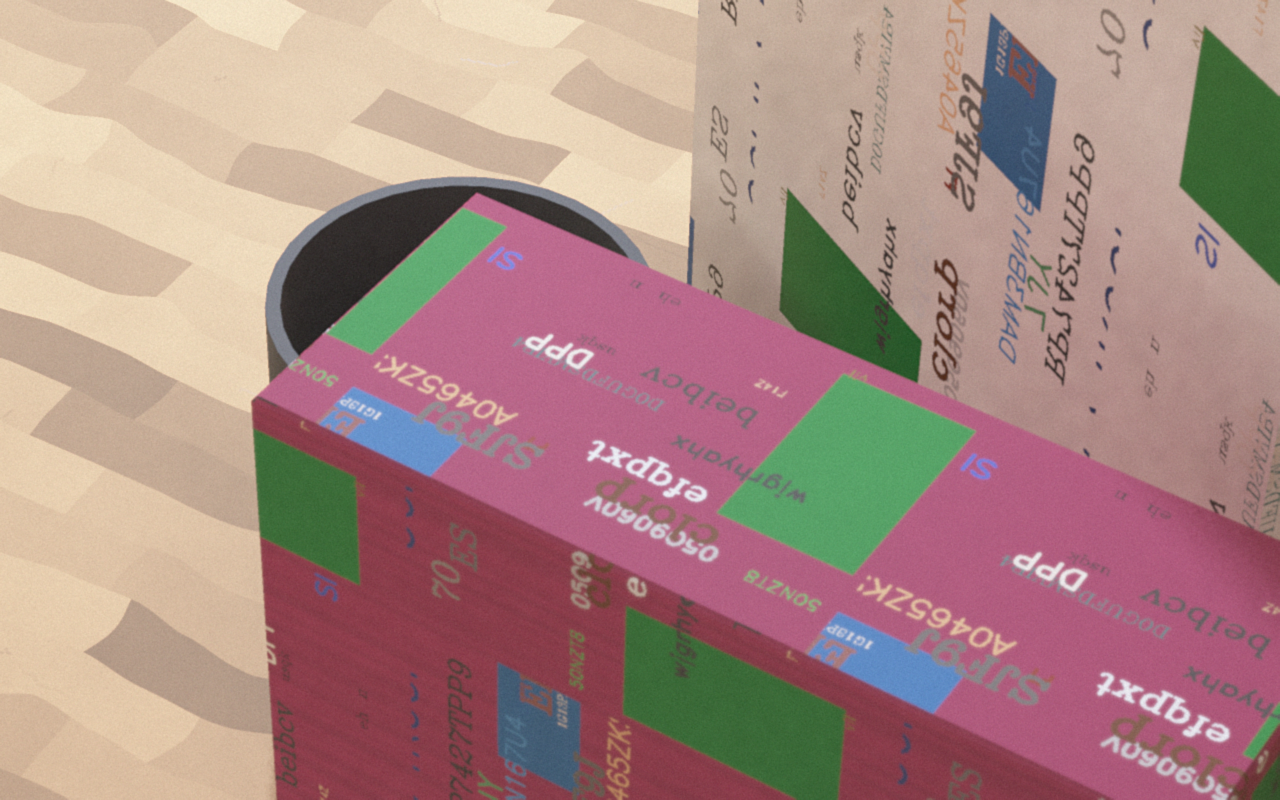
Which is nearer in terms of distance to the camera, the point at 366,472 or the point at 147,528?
the point at 366,472

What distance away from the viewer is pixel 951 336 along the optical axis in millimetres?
687

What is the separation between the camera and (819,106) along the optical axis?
2.320 ft

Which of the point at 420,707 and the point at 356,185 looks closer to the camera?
the point at 420,707

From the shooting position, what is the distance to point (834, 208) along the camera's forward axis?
71.5cm

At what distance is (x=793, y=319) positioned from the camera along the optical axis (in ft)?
2.455

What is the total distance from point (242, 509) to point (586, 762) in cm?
25.5

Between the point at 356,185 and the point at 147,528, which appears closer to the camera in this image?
the point at 147,528

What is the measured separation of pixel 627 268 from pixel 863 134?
12.7cm

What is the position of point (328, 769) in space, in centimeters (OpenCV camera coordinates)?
(-5.1, 6.0, 60.2)

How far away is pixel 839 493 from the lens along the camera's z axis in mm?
542

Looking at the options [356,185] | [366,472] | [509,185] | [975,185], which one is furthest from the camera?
[356,185]

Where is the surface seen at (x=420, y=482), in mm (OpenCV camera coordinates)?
(-32, 12, 543)

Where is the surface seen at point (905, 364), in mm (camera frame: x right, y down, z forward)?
(51, -7, 708)

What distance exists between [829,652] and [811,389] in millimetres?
55

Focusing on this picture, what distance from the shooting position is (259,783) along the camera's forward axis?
2.436 ft

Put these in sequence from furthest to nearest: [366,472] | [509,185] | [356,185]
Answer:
[356,185], [509,185], [366,472]

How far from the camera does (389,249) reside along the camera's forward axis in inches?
30.16

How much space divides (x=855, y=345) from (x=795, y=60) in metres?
0.058

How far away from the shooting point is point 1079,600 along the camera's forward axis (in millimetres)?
527

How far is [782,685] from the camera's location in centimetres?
52.4

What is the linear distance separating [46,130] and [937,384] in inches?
11.38
